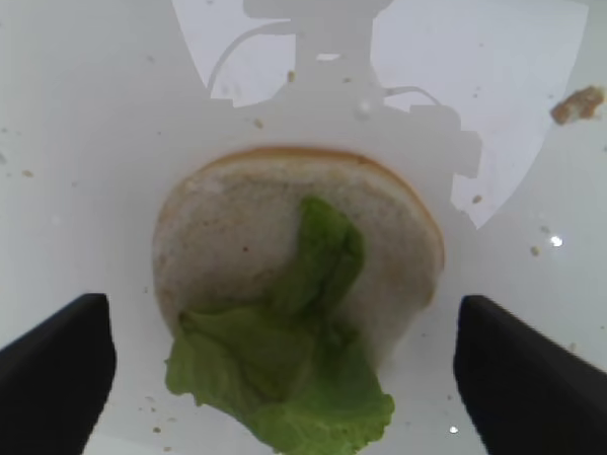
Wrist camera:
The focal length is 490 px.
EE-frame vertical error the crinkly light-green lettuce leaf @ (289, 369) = 0.021 m down.
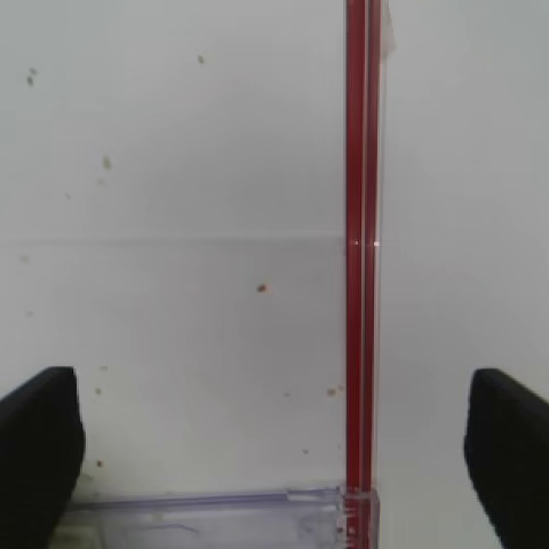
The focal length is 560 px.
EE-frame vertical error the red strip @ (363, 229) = 0.012 m up.
